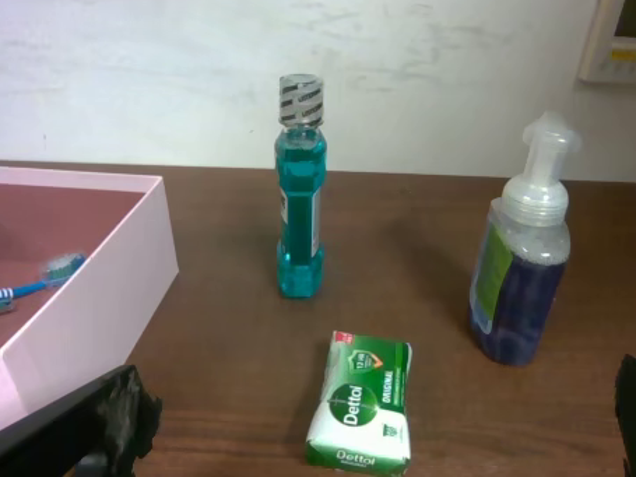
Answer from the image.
The bottle seen at (526, 248) lies roughly 23 cm from the fingertips.
The fingertips would draw level with the green soap pack seen at (358, 435) after a forward move of 10 cm.
To point right at the green soap pack seen at (358, 435), I need to shift 0 cm left and 13 cm down.
